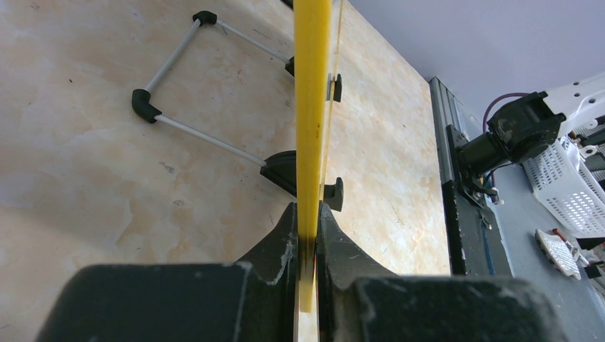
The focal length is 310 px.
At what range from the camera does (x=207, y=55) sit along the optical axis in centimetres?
28.1

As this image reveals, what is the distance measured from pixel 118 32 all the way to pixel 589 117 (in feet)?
1.91

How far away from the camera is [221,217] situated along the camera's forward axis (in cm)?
20.7

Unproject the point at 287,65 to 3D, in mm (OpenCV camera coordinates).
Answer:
(-22, -118, 346)

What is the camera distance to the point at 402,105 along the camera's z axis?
21.27 inches

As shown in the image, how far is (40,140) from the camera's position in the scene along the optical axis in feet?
0.53

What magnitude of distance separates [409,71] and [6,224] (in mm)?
701

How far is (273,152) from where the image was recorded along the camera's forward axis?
272 millimetres

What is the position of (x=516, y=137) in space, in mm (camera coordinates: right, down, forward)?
(317, -51, 463)

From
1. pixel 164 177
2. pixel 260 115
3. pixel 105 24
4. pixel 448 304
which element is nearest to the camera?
pixel 448 304

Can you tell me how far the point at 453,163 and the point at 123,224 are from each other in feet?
1.66

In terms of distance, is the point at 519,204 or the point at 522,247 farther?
the point at 519,204

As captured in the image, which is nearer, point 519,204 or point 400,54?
point 519,204

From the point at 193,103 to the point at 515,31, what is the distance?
769 mm

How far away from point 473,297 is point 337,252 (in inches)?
2.10

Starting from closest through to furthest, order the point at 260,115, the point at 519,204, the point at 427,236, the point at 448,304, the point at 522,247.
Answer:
the point at 448,304 → the point at 260,115 → the point at 427,236 → the point at 522,247 → the point at 519,204

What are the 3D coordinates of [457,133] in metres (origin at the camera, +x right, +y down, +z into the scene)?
(0.299, -0.075, 0.612)

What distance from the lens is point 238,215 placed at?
216 millimetres

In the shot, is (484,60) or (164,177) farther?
(484,60)

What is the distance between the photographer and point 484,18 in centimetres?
68.8

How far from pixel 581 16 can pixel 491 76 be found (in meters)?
0.19

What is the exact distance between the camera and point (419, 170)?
1.458 feet

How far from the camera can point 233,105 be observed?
270mm
